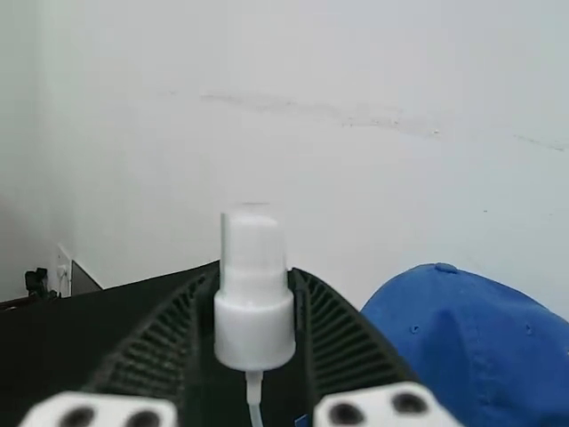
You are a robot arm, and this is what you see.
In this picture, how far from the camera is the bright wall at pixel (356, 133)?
45.9 centimeters
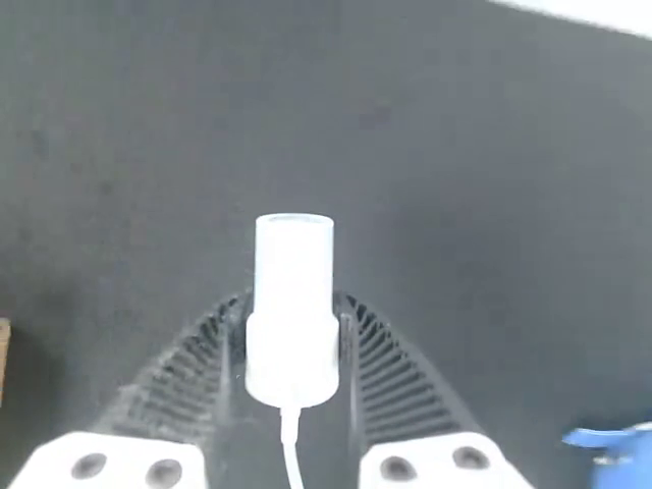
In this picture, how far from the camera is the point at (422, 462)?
7.6 centimeters
